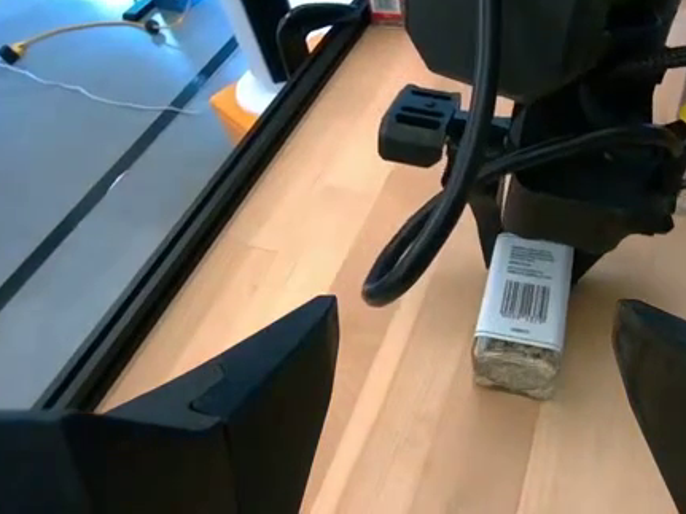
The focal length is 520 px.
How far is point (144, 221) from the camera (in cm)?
162.3
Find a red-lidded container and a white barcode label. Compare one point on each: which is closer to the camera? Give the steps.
Red-lidded container: at (389, 5), depth ≈ 49.7 cm
White barcode label: at (524, 312), depth ≈ 25.4 cm
Comparison: 25.4 < 49.7
Answer: white barcode label
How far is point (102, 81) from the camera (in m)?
2.192
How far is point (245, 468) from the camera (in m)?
0.065
